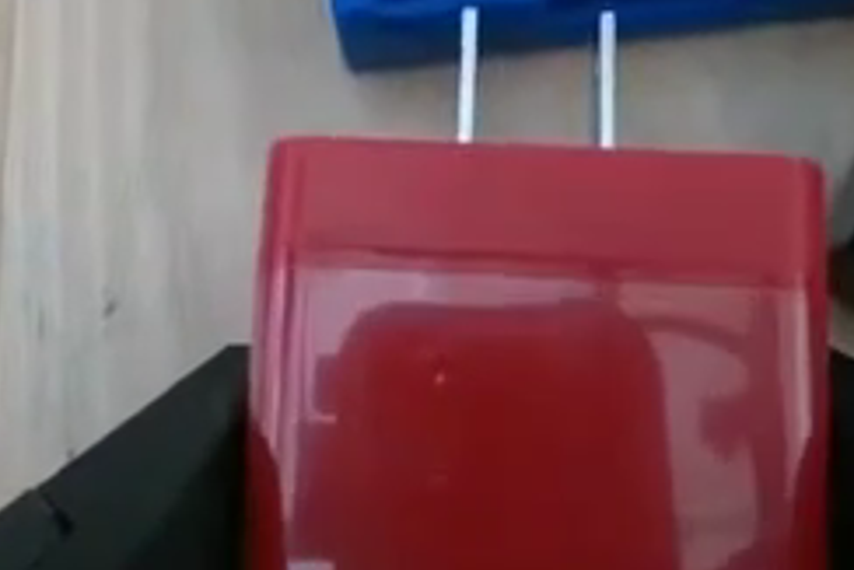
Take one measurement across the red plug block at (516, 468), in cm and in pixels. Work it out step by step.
True size: about 4.3 cm
Endpoints: (246, 468), (827, 468)
Apparent size = 827 - 246 = 581 px
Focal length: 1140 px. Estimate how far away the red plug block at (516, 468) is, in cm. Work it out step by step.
Depth = focal length * true size / apparent size = 1140 * 4.3 / 581 = 8.4 cm
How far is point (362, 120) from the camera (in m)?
0.118
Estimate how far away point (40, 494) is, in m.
0.074
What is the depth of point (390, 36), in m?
0.110
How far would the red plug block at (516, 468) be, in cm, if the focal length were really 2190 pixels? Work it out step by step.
Depth = focal length * true size / apparent size = 2190 * 4.3 / 581 = 16.2 cm
